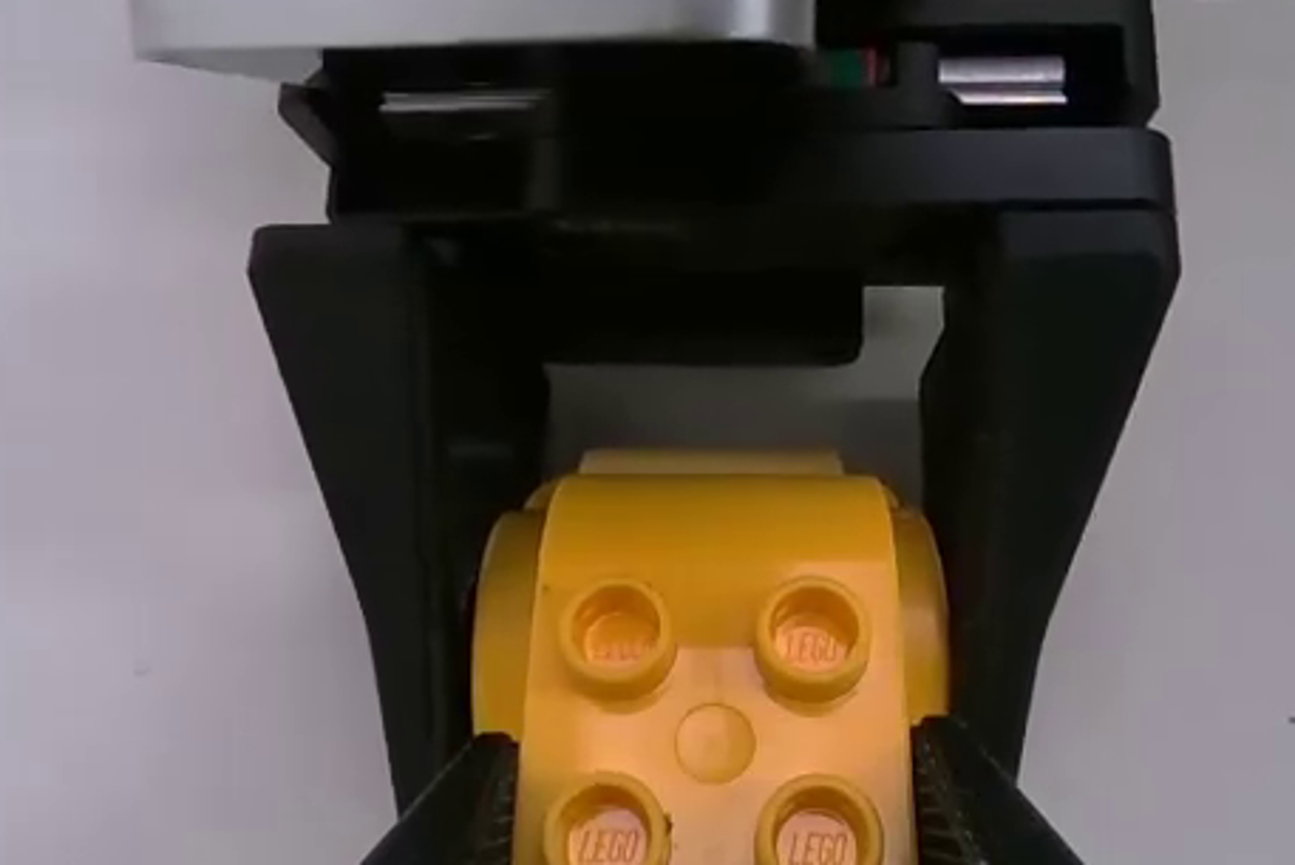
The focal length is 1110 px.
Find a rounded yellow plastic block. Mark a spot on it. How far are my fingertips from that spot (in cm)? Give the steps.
Where the fingertips would meet: pixel (715, 789), depth ≈ 9.5 cm
Rounded yellow plastic block: pixel (707, 653), depth ≈ 9.4 cm
Forward = object depth − fingertip depth = 9.4 − 9.5 = -0.1 cm
Right of the fingertips ≈ -0.1 cm
Down from the fingertips ≈ -1.2 cm
Total distance = √(forward² + right² + down²) = √((-0.1)² + (-0.1)² + (-1.2)²) = 1.2 cm
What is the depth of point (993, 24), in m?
0.118
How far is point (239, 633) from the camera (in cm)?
16.0
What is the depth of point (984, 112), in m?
0.118
